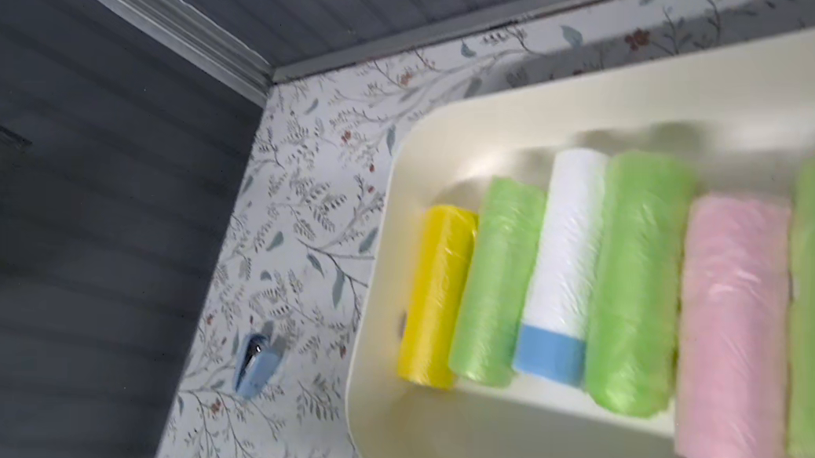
**Question:** So that the arms' paths don't cross, which object should the right-hand arm in the image handle, the yellow roll at <447, 252> or the pink roll at <734, 288>?
A) the pink roll
B) the yellow roll
**Answer:** A

**Question:** Which way should the wrist shift in the image, right or left, to go from hovering above the yellow roll at <447, 252> to hovering above the light green roll at <651, 183>?
A) left
B) right
**Answer:** B

**Question:** Judging sizes from this photo as if everything were the same distance away, would you overestimate or underestimate the size of the yellow roll at <447, 252> relative to the pink roll at <734, 288>?
A) overestimate
B) underestimate
**Answer:** B

**Question:** Looking from the bottom of the picture upward, is the light green roll at <651, 183> seen later than the pink roll at <734, 288>?
A) yes
B) no
**Answer:** A

